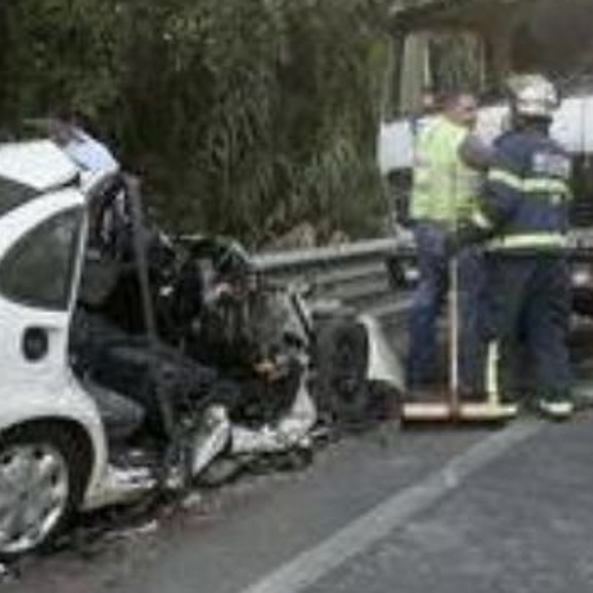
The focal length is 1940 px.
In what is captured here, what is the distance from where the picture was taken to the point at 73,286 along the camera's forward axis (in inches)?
273

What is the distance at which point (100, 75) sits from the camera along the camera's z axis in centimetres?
1224

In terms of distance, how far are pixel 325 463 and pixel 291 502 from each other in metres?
0.76

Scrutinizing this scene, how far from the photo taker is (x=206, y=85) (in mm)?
13613

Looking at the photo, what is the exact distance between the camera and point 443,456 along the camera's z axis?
8636mm

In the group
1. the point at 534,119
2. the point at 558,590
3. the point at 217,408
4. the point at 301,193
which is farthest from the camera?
the point at 301,193

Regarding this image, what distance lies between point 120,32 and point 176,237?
357 centimetres

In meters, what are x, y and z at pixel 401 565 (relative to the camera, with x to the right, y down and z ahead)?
(0.37, 0.93, 6.79)

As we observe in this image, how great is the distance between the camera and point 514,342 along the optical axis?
9.77 meters

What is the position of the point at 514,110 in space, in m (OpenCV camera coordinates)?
(1.07, -0.91, 9.44)

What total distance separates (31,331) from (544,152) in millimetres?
3502

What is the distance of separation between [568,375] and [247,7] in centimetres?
380

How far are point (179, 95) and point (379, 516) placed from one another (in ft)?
21.9

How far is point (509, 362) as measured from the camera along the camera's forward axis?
1032cm

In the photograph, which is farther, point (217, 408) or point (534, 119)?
point (534, 119)

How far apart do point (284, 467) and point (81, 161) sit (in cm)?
171

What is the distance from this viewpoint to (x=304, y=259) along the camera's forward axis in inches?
430

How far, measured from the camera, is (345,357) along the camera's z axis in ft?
30.1

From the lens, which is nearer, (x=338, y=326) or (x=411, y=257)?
(x=338, y=326)

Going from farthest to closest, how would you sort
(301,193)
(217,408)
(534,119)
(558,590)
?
(301,193), (534,119), (217,408), (558,590)

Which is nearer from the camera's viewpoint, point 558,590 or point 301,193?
point 558,590

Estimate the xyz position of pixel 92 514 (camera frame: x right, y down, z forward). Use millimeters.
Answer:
(-773, 824, 7397)

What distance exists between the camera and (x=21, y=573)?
22.1 feet
